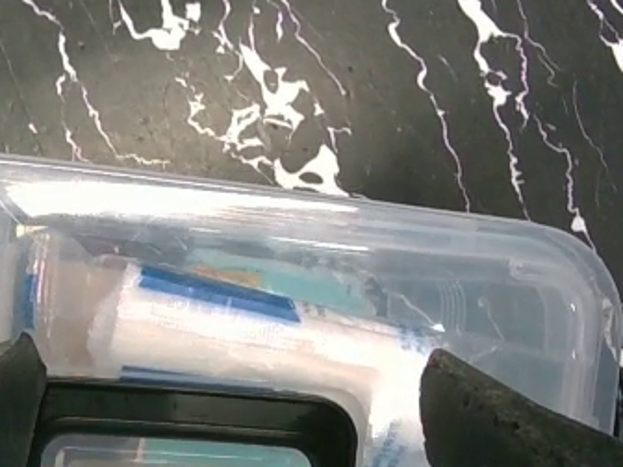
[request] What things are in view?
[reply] Clear plastic container, wrapped white and blue items, dark marbled surface, black gripper fingers, black-rimmed object
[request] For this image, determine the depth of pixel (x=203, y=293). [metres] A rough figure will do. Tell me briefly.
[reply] The depth is 0.16 m.
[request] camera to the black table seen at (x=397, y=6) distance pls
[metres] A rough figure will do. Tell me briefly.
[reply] 0.32 m or so.
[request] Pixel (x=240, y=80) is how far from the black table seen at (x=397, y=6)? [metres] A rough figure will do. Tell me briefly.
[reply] It comes to 0.08 m.
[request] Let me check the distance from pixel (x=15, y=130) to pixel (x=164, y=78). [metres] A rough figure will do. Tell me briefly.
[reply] They're about 0.06 m apart.
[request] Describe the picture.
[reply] A clear plastic container holding white and blue wrapped items sits on a black surface with white marble veins, with dark gripper fingers at the lower edges.
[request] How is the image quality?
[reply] The image is somewhat soft and grainy, with bright glare on the plastic.
